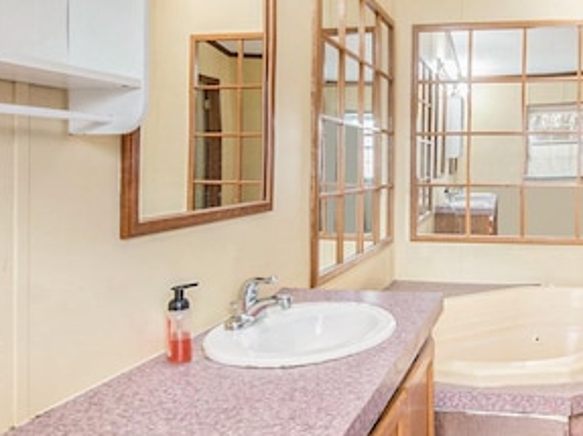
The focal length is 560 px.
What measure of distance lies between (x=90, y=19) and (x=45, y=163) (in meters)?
0.28

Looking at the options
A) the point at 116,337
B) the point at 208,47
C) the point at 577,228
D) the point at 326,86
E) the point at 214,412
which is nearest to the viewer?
the point at 214,412

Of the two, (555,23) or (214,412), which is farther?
(555,23)

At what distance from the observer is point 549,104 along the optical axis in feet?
11.4

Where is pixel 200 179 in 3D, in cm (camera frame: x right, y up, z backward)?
(-22, 10, -156)

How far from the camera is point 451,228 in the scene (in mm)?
3431

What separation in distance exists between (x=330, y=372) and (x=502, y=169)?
2987mm

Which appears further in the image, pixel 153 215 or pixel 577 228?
pixel 577 228

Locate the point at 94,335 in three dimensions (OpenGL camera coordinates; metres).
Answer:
(-0.37, -0.23, -1.25)

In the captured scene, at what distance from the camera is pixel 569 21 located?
9.67 feet

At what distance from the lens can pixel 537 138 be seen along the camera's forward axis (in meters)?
3.38

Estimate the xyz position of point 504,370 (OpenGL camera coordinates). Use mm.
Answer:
(728, -521, -1799)

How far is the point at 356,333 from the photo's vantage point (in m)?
1.52

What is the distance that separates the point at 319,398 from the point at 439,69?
2915 millimetres

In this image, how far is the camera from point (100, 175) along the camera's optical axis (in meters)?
1.25

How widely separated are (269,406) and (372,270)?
79.8 inches

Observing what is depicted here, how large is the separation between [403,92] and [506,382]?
204 cm

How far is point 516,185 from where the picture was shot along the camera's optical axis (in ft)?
10.2

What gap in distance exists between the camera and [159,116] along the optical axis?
138 centimetres

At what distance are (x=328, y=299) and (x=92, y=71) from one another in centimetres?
102

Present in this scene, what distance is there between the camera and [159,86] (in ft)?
4.51

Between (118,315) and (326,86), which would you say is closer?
(118,315)

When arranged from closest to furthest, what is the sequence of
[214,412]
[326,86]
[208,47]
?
[214,412], [208,47], [326,86]
